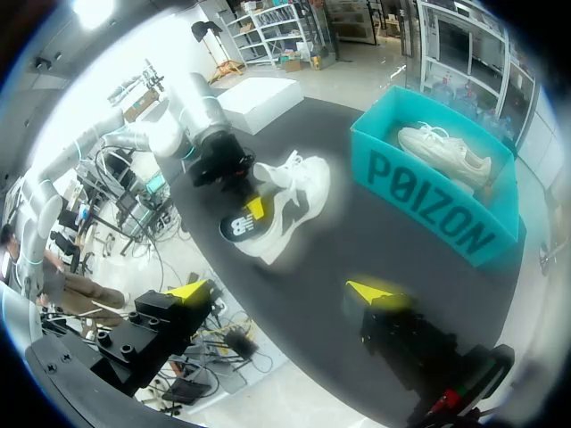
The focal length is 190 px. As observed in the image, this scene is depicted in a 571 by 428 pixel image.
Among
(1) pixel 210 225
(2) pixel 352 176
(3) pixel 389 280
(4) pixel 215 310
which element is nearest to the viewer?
(3) pixel 389 280

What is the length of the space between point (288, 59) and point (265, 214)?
3.703 metres

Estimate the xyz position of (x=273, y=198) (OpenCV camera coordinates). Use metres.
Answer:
(-0.011, -0.035, 0.361)

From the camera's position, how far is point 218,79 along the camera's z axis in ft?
12.412

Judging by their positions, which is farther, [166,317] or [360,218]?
[360,218]

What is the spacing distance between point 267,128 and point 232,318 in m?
1.029

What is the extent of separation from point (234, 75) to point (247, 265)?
5071mm

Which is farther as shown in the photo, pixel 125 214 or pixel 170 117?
pixel 125 214

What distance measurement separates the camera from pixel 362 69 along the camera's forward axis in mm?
2247

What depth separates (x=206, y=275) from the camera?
1262mm

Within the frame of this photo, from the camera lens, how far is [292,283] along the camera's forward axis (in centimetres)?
37.5

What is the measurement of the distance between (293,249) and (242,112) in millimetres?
499

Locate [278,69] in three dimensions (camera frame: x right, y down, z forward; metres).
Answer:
(-0.011, -3.110, 3.082)

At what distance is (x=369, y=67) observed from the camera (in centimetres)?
223.4

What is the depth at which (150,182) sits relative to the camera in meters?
2.023

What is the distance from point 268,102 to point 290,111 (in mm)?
105

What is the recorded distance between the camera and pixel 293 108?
67.7cm

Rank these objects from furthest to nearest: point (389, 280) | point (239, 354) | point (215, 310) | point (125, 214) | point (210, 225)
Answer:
point (125, 214) → point (215, 310) → point (239, 354) → point (210, 225) → point (389, 280)

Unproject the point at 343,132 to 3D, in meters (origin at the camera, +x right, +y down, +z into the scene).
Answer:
(0.201, -0.266, 0.529)

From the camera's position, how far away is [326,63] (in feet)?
8.249

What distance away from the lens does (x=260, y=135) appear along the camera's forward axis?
64.2cm

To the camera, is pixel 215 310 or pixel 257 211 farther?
pixel 215 310

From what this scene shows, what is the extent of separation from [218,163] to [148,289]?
6.039 ft
